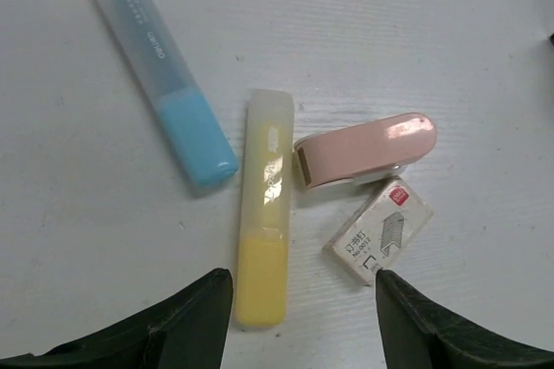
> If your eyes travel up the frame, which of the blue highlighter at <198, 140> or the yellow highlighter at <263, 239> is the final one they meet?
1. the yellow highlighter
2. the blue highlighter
2
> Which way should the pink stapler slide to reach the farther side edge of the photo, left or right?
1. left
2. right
1
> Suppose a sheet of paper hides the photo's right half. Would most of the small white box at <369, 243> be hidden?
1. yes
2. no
1
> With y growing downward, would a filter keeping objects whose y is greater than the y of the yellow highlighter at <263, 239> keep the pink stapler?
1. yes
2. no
2
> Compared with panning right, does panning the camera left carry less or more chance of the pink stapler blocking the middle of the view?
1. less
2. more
1
